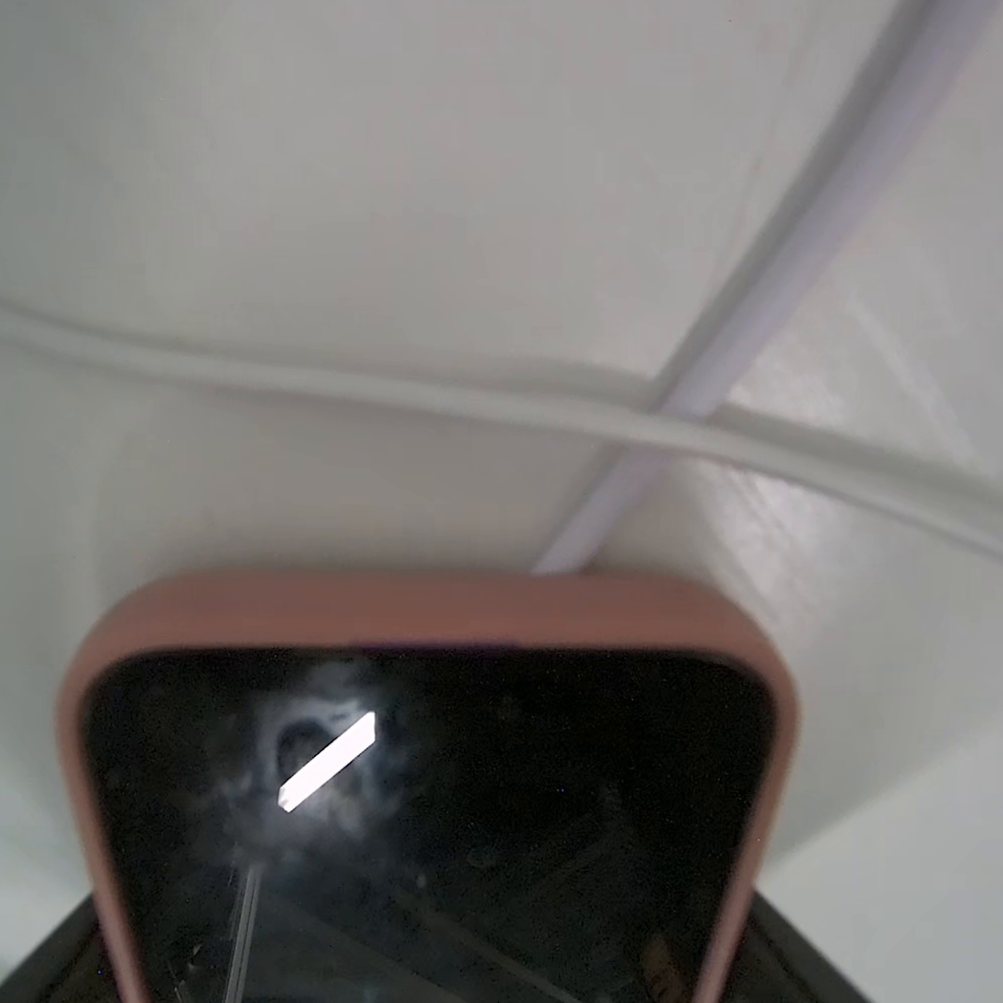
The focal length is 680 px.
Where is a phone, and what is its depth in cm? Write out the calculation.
Pixel: (425, 793)
Opposite edges: (85, 851), (761, 851)
Apparent size = 761 − 85 = 676 px
Actual size ≈ 7.2 cm
Distance = focal length × actual size / apparent size = 680 × 7.2 / 676 = 7.2 cm
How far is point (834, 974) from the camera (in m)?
0.073
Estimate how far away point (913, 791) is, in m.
0.088
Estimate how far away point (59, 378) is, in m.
0.068
